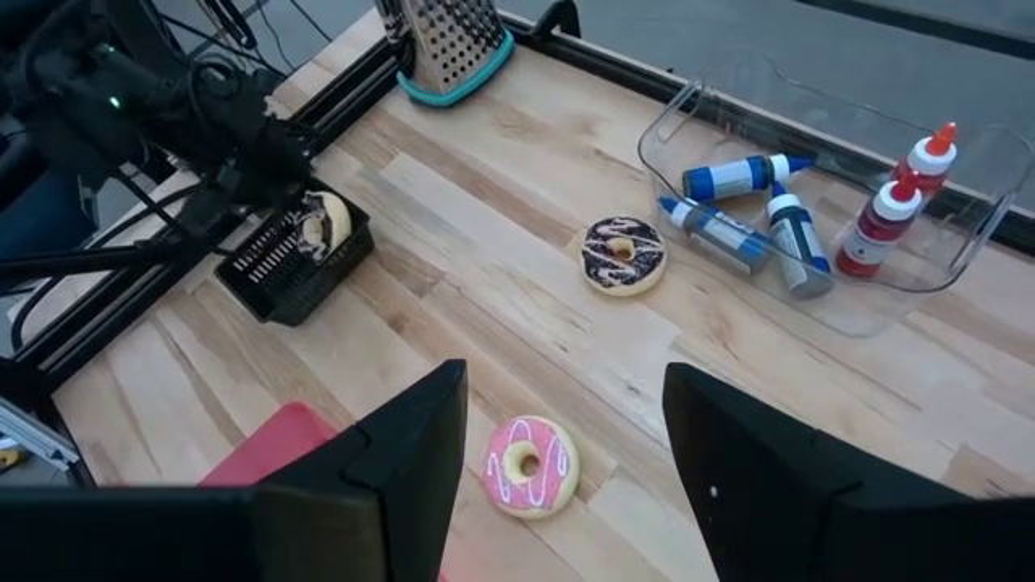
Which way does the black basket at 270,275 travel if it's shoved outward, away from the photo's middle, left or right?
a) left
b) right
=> a) left
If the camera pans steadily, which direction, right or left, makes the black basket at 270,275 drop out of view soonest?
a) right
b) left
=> a) right
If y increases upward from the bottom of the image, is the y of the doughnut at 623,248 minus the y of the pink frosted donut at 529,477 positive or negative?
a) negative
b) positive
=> b) positive
